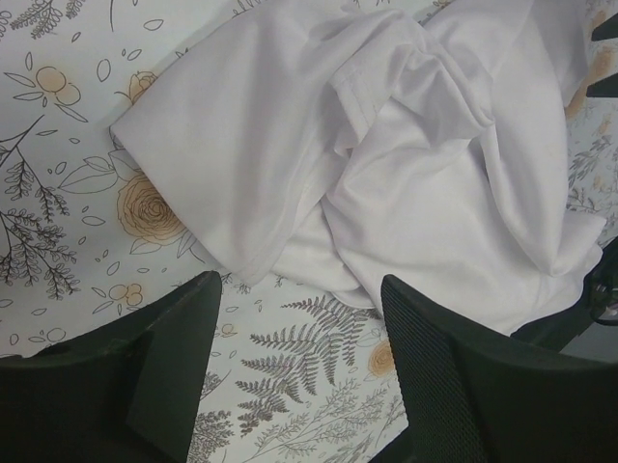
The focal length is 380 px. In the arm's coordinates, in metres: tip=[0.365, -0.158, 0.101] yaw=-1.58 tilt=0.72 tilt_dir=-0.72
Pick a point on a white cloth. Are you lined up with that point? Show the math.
White cloth: pixel (312, 105)
Where the gripper would land, going straight down: (244, 236)
Error right in the image ≈ 0.038 m
Error up in the image ≈ 0.063 m
Image right, in the arm's axes = (cos(yaw), sin(yaw)) = (cos(-1.58), sin(-1.58)) = (-0.009, -1.000)
Image up, in the arm's axes = (-sin(yaw), cos(yaw)) = (1.000, -0.009)
Move = error right × image right + error up × image up = 0.038 × (-0.009, -1.000) + 0.063 × (1.000, -0.009) = (0.063, -0.039) m
Goal = tip + move = (0.365, -0.158) + (0.063, -0.039) = (0.428, -0.197) m
Distance to move = √(0.063² + (-0.039)²) = 0.074 m
Lined up (within 0.02 m)? 0.074 ≥ 0.02, so no
